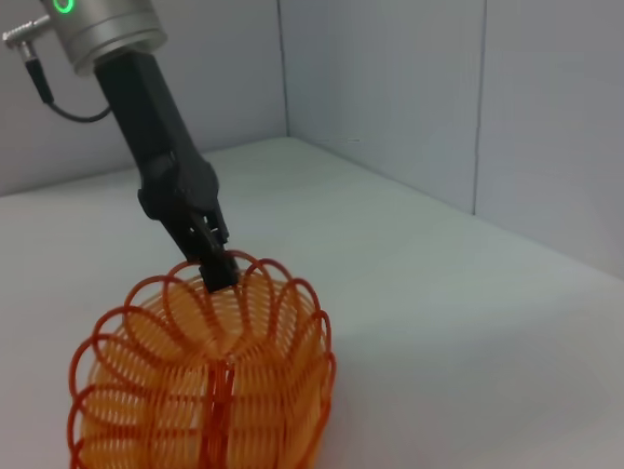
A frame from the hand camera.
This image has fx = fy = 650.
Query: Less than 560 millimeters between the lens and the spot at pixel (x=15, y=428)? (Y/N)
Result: Y.
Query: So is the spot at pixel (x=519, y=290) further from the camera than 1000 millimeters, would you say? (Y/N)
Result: N.
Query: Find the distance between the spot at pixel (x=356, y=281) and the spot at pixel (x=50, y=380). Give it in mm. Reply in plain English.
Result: About 236 millimeters, straight-line.
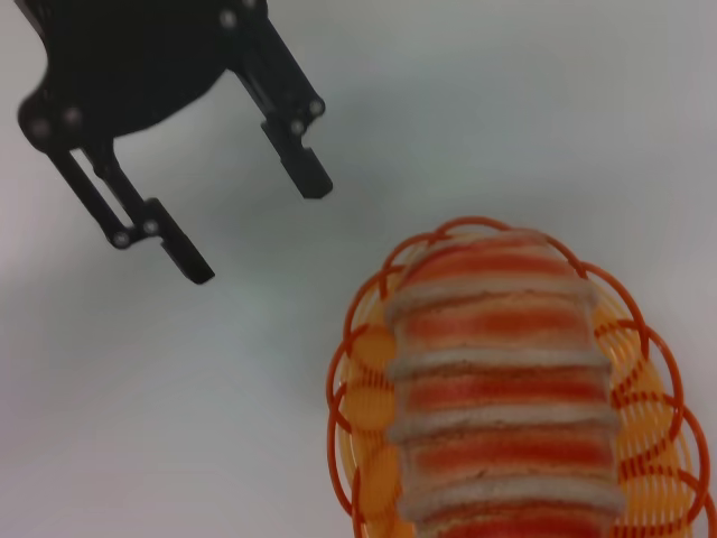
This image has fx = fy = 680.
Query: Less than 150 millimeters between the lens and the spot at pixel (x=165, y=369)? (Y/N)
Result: N.
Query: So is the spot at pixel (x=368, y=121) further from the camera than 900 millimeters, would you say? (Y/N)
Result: N.
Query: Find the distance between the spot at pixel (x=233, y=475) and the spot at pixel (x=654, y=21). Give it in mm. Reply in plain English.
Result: About 310 millimeters, straight-line.
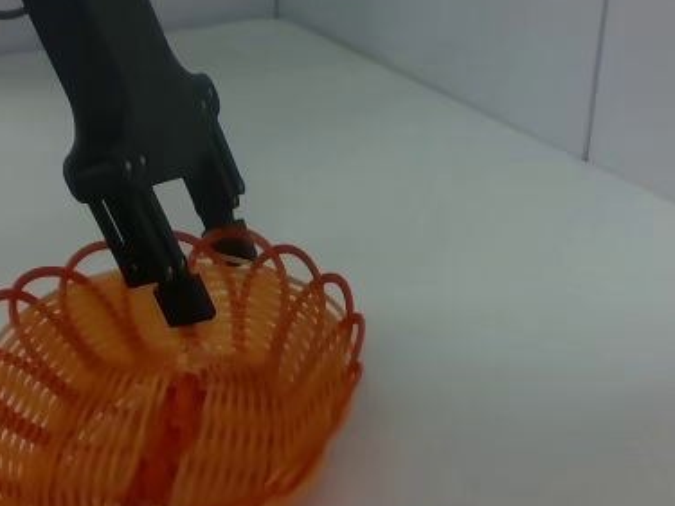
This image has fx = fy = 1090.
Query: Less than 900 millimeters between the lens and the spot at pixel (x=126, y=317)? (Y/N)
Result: Y.
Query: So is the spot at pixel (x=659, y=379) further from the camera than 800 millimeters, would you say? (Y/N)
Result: N.
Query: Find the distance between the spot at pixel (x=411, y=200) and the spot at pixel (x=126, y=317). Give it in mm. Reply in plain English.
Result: About 223 millimeters, straight-line.
